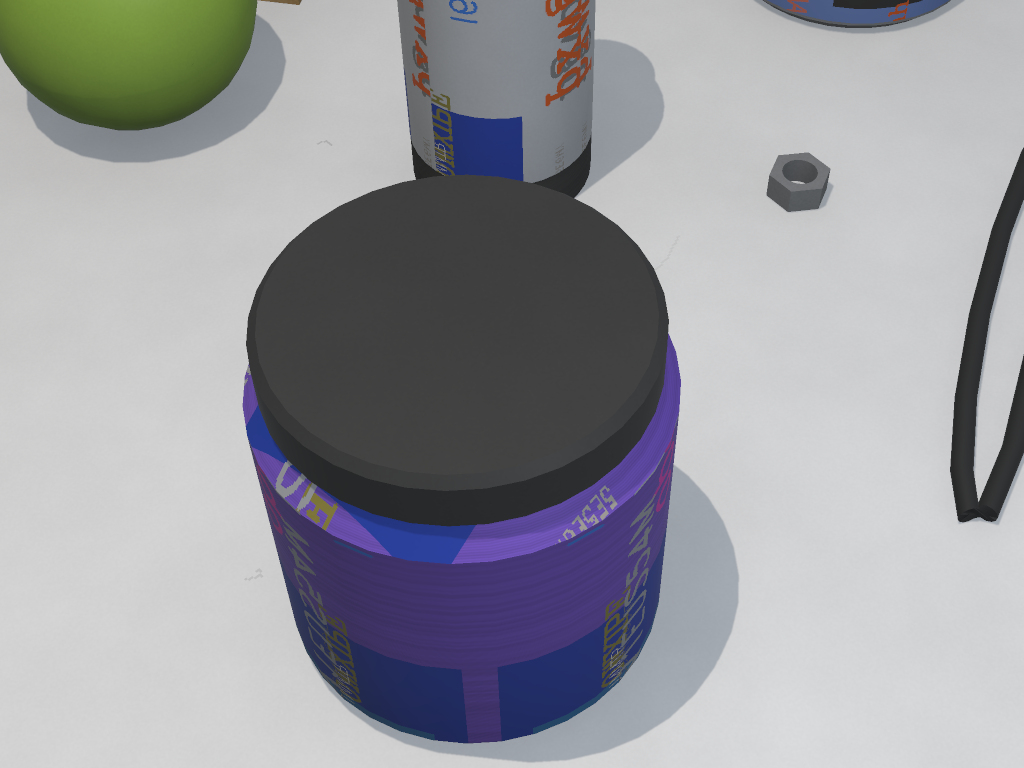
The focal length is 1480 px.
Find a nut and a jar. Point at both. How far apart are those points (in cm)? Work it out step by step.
Nut: pixel (799, 172), depth ≈ 44.5 cm
Jar: pixel (465, 451), depth ≈ 26.1 cm
Offset across the image ≈ 12.1 cm
Depth offset = 44.5 - 26.1 = 18.4 cm
Total distance = sqrt(offset across the image^2 + depth offset^2) = sqrt(12.1^2 + 18.4^2) = 22.0 cm
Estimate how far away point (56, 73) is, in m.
0.426
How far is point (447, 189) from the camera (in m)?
0.305
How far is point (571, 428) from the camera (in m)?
0.264
